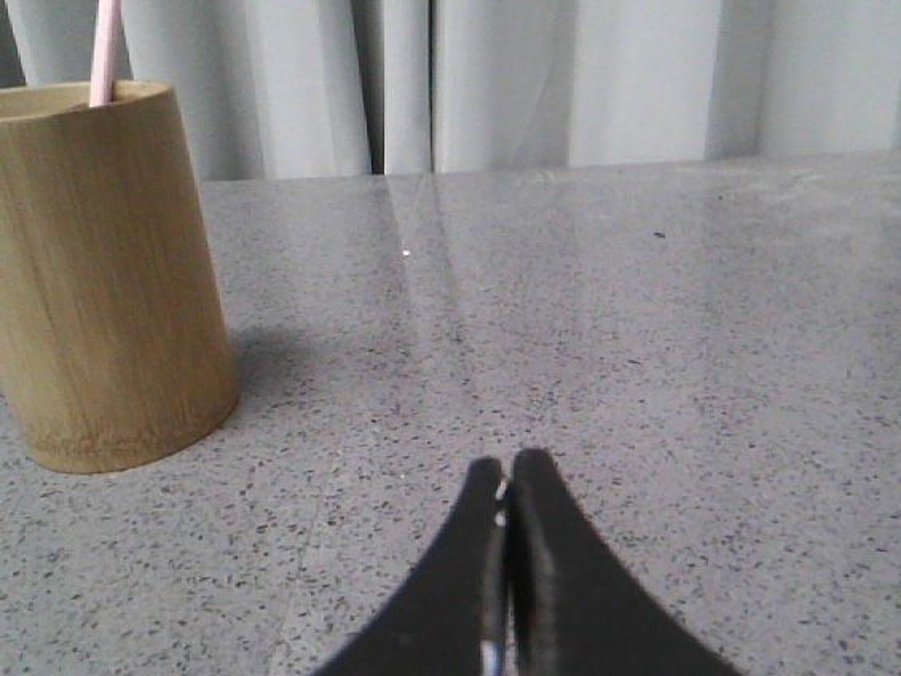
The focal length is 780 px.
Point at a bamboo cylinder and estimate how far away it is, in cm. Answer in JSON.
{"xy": [118, 377], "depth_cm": 27.3}
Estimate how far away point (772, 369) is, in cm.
33.6
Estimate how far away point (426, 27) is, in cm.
63.3
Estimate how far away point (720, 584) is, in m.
0.225
